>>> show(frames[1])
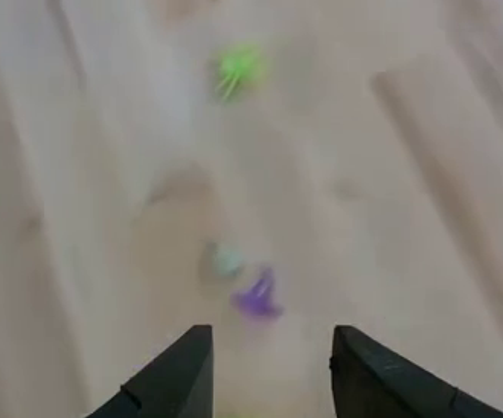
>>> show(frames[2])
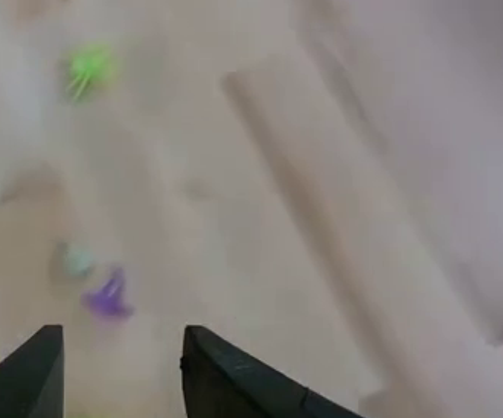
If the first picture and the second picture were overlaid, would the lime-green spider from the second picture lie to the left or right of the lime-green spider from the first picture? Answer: left
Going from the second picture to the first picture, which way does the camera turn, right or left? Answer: left
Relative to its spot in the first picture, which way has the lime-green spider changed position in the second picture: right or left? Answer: left
